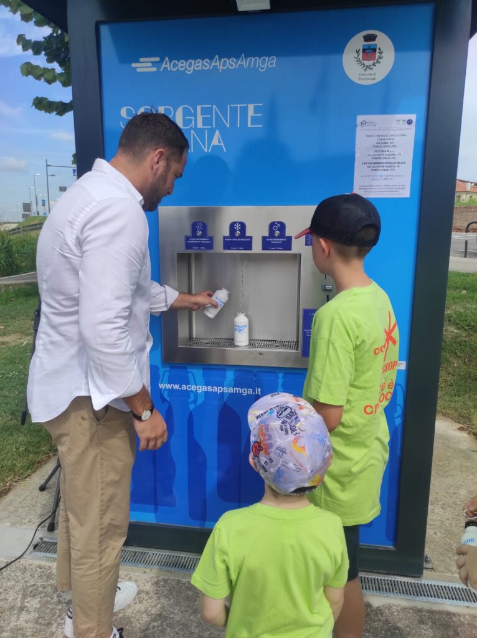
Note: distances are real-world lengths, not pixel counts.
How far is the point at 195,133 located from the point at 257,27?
1.65 ft

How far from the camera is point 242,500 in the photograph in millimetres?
2445

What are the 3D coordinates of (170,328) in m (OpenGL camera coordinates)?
(-0.33, -0.05, -2.31)

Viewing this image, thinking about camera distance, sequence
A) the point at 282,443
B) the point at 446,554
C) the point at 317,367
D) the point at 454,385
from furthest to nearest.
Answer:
the point at 454,385, the point at 446,554, the point at 317,367, the point at 282,443

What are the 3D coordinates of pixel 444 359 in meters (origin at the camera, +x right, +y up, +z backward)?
(2.36, -0.46, -5.46)

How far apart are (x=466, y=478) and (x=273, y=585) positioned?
2.60 meters

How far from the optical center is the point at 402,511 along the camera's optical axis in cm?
230

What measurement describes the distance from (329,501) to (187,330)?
1102 millimetres

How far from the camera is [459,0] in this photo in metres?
1.89

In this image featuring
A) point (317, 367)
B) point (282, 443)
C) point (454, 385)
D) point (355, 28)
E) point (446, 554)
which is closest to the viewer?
point (282, 443)

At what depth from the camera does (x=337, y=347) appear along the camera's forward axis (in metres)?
1.46

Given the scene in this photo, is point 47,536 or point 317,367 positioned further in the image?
point 47,536

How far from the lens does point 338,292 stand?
160 centimetres

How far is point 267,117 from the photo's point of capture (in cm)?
209

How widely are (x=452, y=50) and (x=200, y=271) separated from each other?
4.60 ft

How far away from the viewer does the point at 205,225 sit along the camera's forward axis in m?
2.17

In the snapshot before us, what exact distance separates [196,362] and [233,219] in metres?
0.70

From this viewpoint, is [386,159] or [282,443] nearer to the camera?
[282,443]

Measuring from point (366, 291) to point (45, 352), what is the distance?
3.77 feet

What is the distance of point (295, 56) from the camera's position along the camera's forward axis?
2023mm

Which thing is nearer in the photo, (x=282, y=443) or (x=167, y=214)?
(x=282, y=443)

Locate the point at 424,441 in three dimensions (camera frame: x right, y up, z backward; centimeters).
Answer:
(87, -57, -223)

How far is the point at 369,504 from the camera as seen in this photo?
1.67 meters
